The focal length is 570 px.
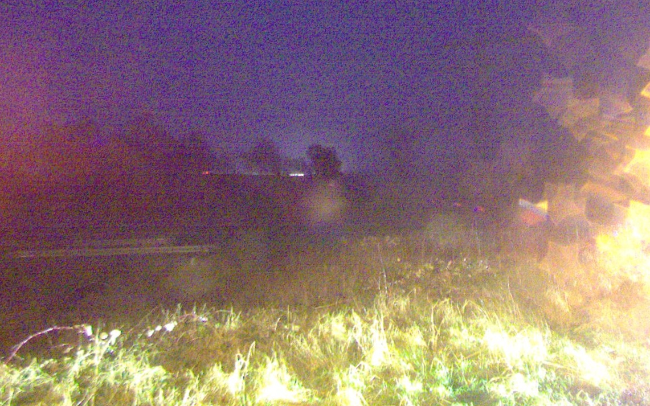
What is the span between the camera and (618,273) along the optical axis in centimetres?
729

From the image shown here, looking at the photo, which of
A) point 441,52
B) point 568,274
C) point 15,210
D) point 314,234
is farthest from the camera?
point 15,210

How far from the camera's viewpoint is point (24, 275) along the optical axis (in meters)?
27.2

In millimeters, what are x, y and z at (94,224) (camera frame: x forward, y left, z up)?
(61567, 23841, -2149)

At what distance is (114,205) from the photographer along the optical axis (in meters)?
82.1

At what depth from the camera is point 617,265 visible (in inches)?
318

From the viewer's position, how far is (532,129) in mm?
2268

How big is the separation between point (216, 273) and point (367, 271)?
10.0 metres

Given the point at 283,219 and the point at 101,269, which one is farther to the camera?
the point at 283,219

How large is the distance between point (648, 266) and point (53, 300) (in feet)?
82.9

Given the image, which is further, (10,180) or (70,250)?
(10,180)

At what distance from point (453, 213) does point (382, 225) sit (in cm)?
1983

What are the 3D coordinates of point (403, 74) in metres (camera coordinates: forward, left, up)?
(2.16, -0.31, 0.48)

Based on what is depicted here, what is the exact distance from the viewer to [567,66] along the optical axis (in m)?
2.16

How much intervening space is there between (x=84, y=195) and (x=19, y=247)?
48.5m

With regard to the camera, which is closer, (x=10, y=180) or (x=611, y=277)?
(x=611, y=277)

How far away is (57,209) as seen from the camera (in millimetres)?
76313

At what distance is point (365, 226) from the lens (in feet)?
177

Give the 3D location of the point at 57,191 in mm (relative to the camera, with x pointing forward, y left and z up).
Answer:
(79958, 35911, 1621)

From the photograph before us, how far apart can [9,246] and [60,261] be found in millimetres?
9271

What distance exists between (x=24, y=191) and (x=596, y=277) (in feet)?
268

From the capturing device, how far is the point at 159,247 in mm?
28990

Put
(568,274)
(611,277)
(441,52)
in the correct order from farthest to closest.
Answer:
(568,274) → (611,277) → (441,52)
